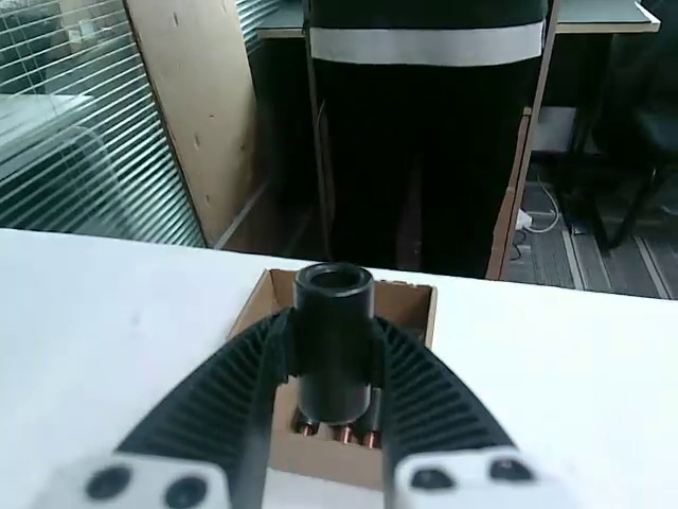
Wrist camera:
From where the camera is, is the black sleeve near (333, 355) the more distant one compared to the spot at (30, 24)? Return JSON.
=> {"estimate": false}
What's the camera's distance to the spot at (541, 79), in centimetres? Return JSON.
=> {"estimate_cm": 101.2}
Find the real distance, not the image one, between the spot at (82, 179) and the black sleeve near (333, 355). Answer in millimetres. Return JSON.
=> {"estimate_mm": 942}
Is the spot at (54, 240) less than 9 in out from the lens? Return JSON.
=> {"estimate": false}
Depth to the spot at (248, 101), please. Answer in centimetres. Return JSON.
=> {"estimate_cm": 137.3}
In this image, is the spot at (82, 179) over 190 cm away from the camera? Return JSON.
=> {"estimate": false}
